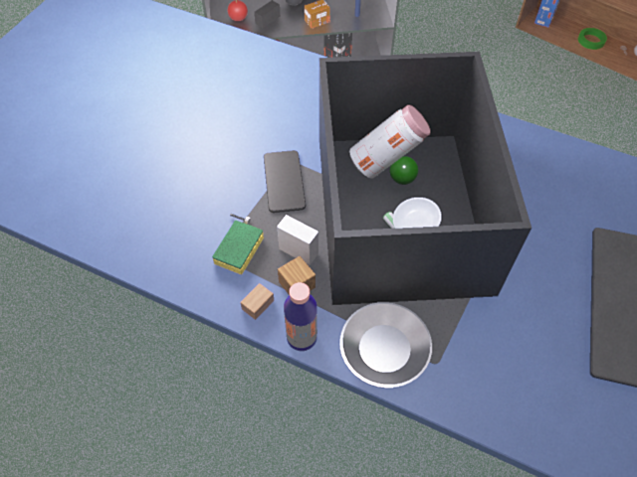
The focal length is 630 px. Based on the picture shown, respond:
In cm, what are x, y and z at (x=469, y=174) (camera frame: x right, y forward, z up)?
(29.7, 125.0, 12.7)

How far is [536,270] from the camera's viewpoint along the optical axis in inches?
46.27

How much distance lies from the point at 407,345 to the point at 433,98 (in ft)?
1.636

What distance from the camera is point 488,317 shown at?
1.122 meters

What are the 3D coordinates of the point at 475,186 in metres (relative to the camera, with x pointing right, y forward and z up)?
(0.300, 1.213, 0.100)

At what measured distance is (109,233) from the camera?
1223 mm

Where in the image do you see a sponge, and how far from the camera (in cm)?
(238, 246), 117.3 cm

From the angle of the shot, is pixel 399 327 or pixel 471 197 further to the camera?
pixel 471 197

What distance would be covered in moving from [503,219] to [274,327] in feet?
1.420

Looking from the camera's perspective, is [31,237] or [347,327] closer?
[347,327]

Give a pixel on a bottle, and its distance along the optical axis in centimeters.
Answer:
(301, 318), 98.8 centimeters

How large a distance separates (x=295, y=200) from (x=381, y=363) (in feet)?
1.226

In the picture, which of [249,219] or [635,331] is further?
[249,219]

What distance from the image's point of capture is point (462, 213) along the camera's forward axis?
124.3 cm

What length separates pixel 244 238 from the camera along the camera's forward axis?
1184 millimetres

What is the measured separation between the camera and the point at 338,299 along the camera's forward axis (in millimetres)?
1118

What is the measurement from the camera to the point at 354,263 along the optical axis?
40.12 inches

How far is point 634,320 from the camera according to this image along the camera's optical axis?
1.106 meters

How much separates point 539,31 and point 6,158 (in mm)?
2185

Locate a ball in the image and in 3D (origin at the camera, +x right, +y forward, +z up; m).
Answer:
[404,170], at (0.168, 1.238, 0.133)

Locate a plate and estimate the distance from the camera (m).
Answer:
(386, 344), 1.089 m
